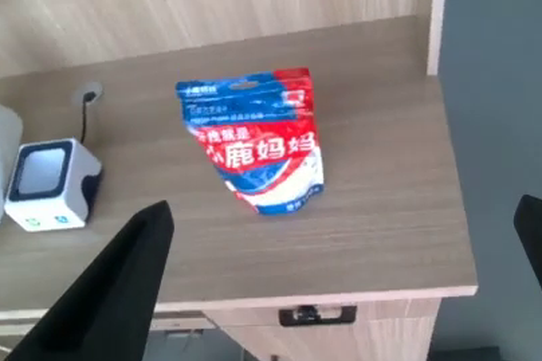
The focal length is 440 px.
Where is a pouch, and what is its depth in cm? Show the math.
Location: (259, 141)
Opposite edges: (205, 151), (318, 137)
Size in the image = √((318 - 205)² + (151 - 137)²) = 114 px
Physical size ≈ 13.0 cm
Depth = focal length · physical size / size in the image = 440 · 13.0 / 114 = 50.2 cm
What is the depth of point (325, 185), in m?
0.585
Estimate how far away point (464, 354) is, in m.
1.109
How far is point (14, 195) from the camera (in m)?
0.592
